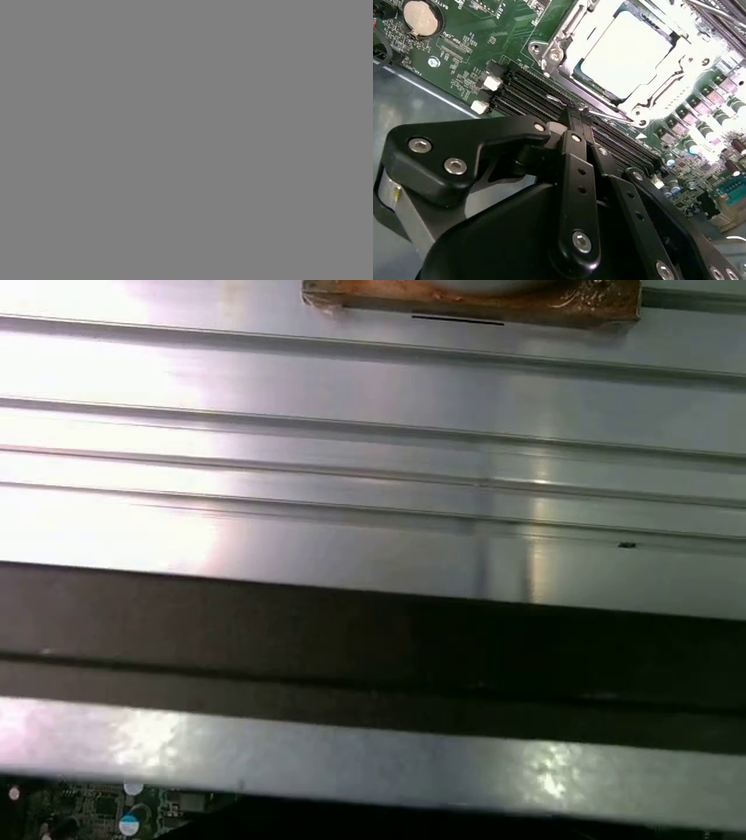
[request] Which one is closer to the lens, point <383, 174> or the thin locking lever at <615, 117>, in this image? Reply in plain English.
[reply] That's point <383, 174>.
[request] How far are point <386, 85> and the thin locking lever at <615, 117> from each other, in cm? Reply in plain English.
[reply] 15.3 cm
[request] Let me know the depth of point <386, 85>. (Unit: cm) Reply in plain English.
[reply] Maybe 15.0 cm.
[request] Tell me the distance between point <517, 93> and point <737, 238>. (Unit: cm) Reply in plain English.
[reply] The distance is about 20.7 cm.
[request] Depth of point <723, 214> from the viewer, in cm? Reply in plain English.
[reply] I'd estimate 20.6 cm.
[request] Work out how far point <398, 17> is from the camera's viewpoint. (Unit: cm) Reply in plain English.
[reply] Roughly 14.9 cm from the viewpoint.
